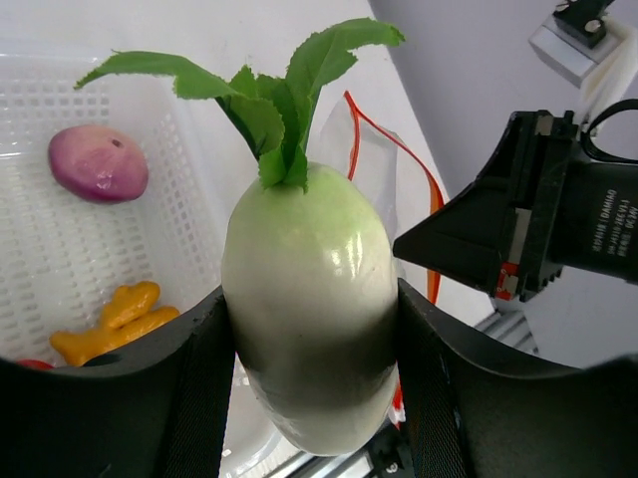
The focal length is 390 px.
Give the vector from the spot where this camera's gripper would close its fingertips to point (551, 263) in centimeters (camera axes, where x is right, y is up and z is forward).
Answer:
(12.3, 0.5, 4.9)

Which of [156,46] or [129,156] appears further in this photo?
[156,46]

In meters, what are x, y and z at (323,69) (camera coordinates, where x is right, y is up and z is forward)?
(0.001, 0.044, 0.102)

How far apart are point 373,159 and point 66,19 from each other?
41.0 cm

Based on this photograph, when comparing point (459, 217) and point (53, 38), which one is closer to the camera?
point (459, 217)

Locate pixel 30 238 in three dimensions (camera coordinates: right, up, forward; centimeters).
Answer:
(-24.9, 0.0, 33.4)

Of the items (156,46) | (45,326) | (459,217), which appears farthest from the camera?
(156,46)

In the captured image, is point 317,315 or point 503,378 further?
point 317,315

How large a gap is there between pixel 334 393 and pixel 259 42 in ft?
1.734

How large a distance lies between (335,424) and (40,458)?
97 mm

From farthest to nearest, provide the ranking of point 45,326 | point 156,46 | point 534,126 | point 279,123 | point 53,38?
point 156,46, point 53,38, point 45,326, point 534,126, point 279,123

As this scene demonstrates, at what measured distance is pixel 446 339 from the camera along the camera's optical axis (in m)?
0.087

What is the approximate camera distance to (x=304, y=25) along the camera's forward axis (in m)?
0.586

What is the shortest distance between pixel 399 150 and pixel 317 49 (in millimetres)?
559

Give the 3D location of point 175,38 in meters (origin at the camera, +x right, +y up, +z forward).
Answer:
(-0.170, 0.240, 0.463)

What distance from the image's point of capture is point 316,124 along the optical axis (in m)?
0.553

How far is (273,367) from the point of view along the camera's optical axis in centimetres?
11.6

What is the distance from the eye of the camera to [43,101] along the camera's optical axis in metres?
0.313

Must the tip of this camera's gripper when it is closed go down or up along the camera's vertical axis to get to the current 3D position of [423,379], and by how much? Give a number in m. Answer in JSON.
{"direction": "down", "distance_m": 0.019}

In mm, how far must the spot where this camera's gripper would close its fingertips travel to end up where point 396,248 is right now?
135

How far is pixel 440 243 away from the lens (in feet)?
0.794

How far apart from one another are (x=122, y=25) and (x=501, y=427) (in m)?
0.521

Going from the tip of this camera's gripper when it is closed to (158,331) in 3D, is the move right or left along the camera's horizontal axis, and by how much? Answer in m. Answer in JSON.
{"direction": "left", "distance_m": 0.038}

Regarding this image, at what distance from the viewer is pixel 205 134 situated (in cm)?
45.3

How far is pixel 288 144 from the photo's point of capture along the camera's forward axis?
10.8 centimetres

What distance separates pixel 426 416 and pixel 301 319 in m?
0.040

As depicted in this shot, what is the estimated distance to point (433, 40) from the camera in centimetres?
67.7
